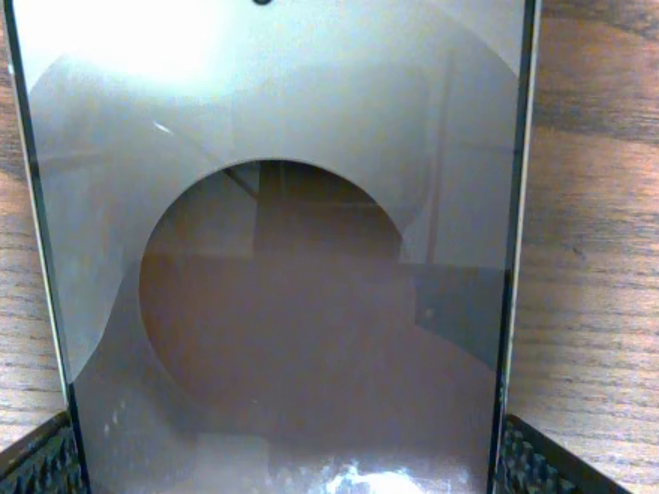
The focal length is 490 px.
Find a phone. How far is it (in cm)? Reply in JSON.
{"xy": [276, 141], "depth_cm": 7.5}
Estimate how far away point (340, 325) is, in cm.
8.3
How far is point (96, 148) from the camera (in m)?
0.075
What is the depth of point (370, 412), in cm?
8.6
